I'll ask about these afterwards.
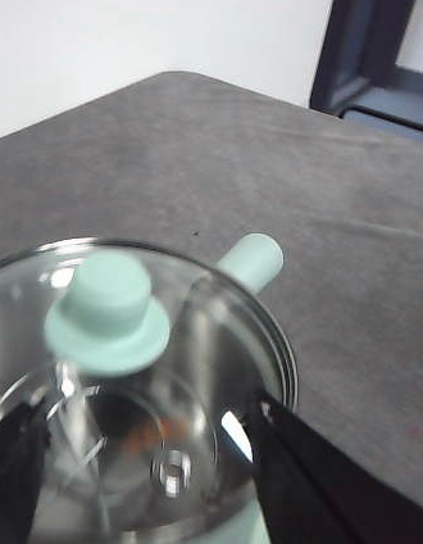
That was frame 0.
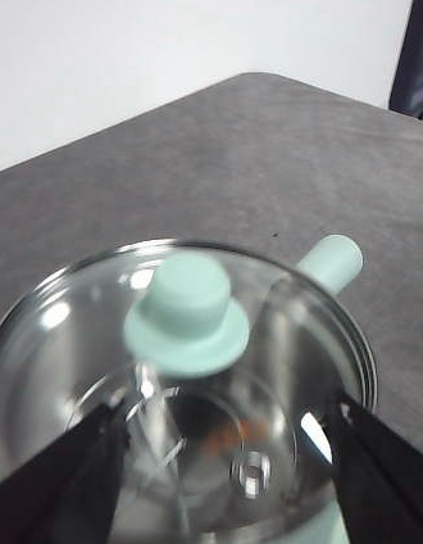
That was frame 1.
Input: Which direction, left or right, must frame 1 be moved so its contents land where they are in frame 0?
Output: Left
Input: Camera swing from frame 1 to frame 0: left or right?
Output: Right
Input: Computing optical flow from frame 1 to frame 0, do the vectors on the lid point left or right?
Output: Left
